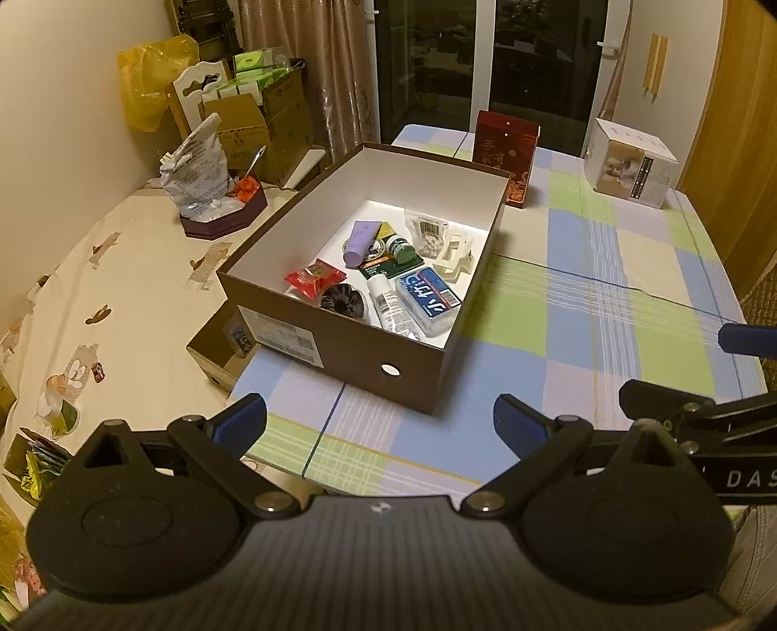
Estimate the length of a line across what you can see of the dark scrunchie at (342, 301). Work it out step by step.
Real size ≈ 5.2 cm
Edge pixels: (323, 292), (364, 306)
Apparent size = √((364 − 323)² + (306 − 292)²) = 43 px
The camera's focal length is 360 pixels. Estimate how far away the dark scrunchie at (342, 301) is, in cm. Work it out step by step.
Distance = focal length × real size / apparent size = 360 × 5.2 / 43 = 43.5 cm
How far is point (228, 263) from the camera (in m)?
0.364
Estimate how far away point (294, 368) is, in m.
0.411
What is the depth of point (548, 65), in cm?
138.8
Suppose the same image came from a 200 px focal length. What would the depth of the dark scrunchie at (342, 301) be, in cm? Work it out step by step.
Distance = focal length × real size / apparent size = 200 × 5.2 / 43 = 24.2 cm
